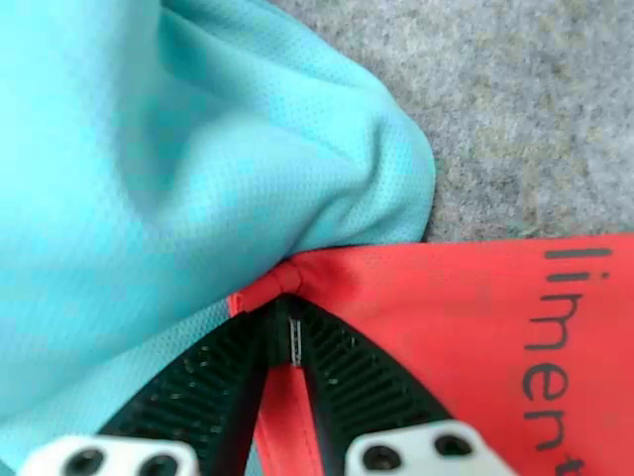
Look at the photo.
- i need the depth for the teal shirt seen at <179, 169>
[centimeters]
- 10.2 centimeters
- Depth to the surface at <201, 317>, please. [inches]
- 4.9 inches
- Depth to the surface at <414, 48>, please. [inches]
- 5.2 inches
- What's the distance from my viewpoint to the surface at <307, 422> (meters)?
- 0.126 meters
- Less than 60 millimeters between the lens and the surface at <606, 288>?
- Nope
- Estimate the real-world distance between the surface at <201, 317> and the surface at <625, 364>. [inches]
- 4.7 inches
